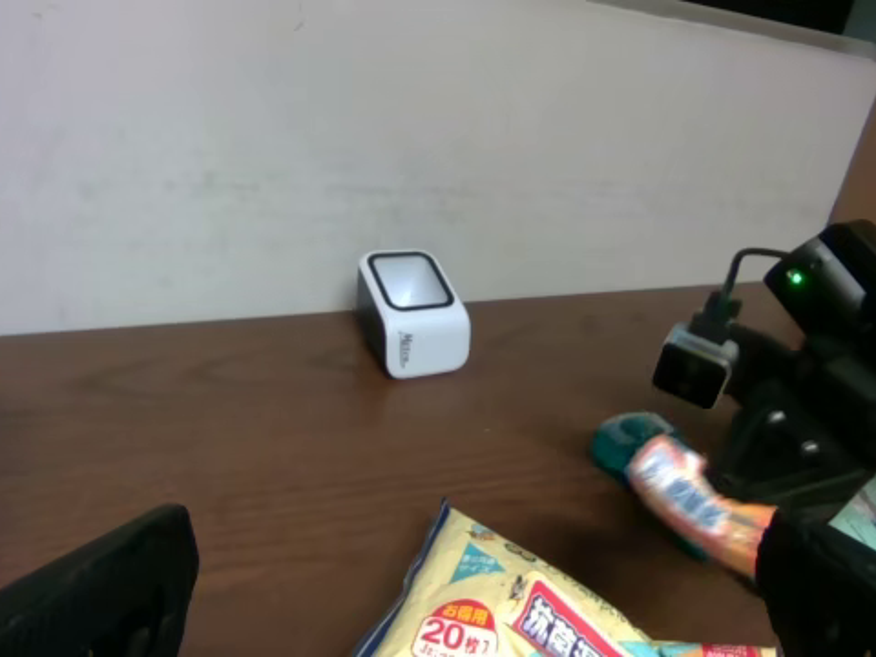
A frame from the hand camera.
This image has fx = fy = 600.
### In the gripper frame, what is the left/right and up/down move toward the snack bag at (488, 604)?
(A) 0.8 centimetres right, 17.9 centimetres down
(B) 0.8 centimetres right, 17.9 centimetres up
A

### how far ahead along the gripper direction is the snack bag at (488, 604)
(A) 23.1 centimetres
(B) 13.2 centimetres
B

